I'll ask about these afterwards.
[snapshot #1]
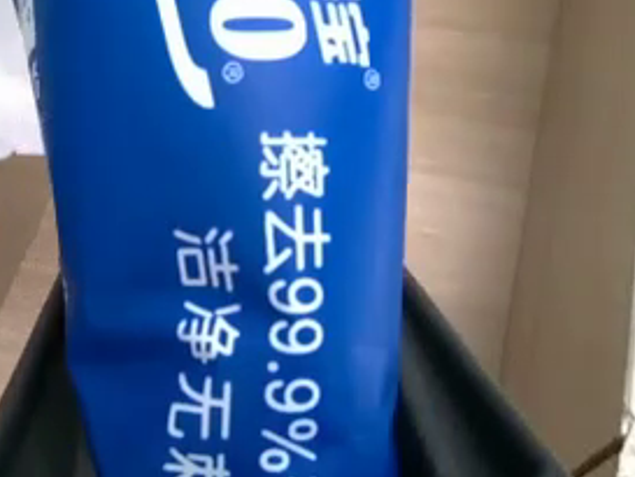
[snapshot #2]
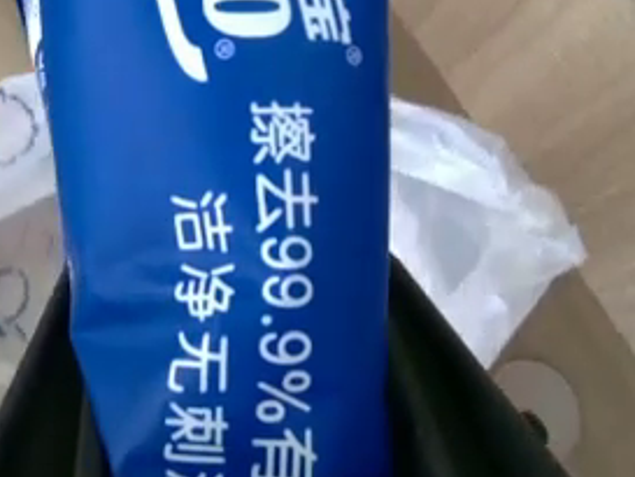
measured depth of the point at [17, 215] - 0.368 metres
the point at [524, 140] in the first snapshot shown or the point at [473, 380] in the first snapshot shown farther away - The point at [524, 140] in the first snapshot shown
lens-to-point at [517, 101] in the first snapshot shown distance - 0.454 metres
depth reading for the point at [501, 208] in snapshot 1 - 0.418 metres
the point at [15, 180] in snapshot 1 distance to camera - 0.363 metres
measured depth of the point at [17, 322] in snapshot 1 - 0.356 metres
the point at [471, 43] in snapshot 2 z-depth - 0.442 metres
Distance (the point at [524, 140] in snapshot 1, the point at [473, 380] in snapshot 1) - 0.363 metres
